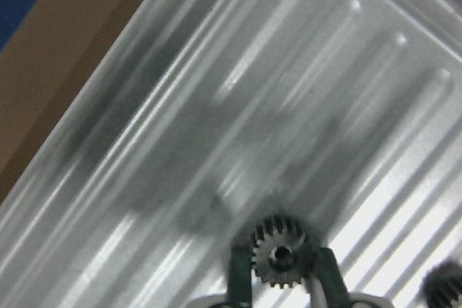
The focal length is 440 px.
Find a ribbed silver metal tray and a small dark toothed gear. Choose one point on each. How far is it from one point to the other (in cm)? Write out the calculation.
Ribbed silver metal tray: pixel (320, 66), depth ~ 14.7 cm
Small dark toothed gear: pixel (282, 249), depth ~ 15.0 cm
Offset in the image plane ~ 6.3 cm
Depth offset = 15.0 - 14.7 = 0.3 cm
Total distance = sqrt(offset in the image plane**2 + depth offset**2) = sqrt(6.3**2 + 0.3**2) = 6.3 cm
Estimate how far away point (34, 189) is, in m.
0.15
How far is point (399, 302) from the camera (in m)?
0.16
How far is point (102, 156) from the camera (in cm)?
14.8
